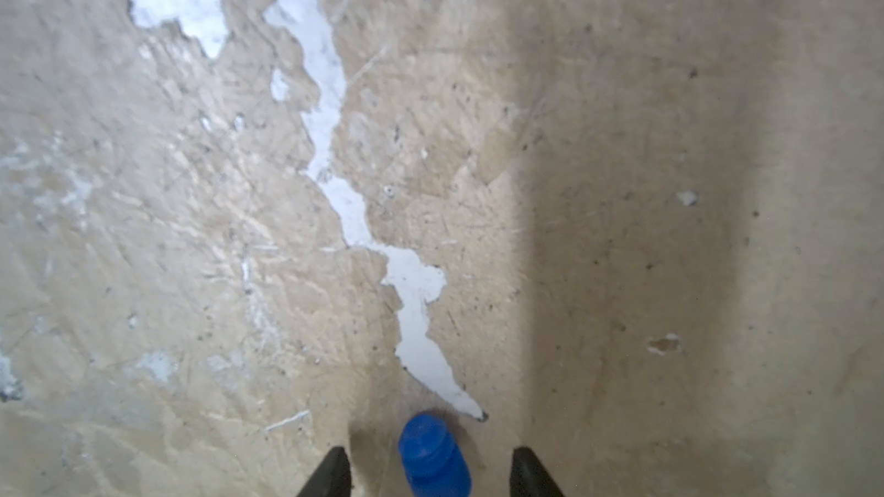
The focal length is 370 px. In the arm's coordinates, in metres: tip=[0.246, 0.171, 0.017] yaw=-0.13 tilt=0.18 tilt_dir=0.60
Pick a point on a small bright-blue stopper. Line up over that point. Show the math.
Small bright-blue stopper: at (434, 467)
Where the gripper would land: (431, 469)
Gap right in the image ≈ 0.000 m
Gap up in the image ≈ 0.003 m
Image right, in the arm's axes = (cos(yaw), sin(yaw)) = (cos(-0.13), sin(-0.13)) = (0.992, -0.130)
Image up, in the arm's axes = (-sin(yaw), cos(yaw)) = (0.130, 0.992)
Move = gap right × image right + gap up × image up = 0.000 × (0.992, -0.130) + 0.003 × (0.130, 0.992) = (0.000, 0.003) m
Target = tip + move = (0.246, 0.171) + (0.000, 0.003) = (0.246, 0.174) m
Distance to move = √(0.000² + 0.003²) = 0.003 m
Lined up before moving (within 0.02 m)? 0.003 < 0.02, so yes
